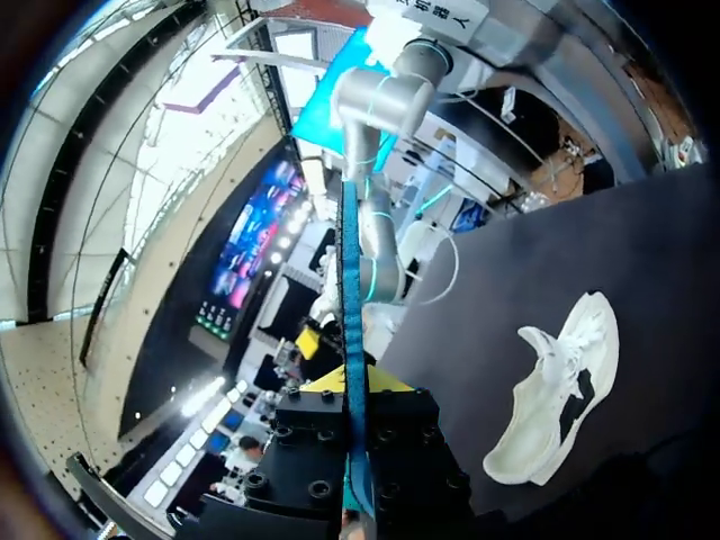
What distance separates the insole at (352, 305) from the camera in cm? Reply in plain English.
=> The insole at (352, 305) sits about 8 centimeters away.
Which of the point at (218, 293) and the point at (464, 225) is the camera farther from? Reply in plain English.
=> The point at (218, 293) is further.
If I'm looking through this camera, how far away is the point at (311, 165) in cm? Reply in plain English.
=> The point at (311, 165) sits about 514 centimeters away.
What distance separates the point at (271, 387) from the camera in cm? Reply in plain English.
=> Maybe 588 centimeters.
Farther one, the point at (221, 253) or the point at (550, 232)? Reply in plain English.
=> The point at (221, 253) sits farther back.
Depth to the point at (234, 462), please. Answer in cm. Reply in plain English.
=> It's 350 centimeters away.
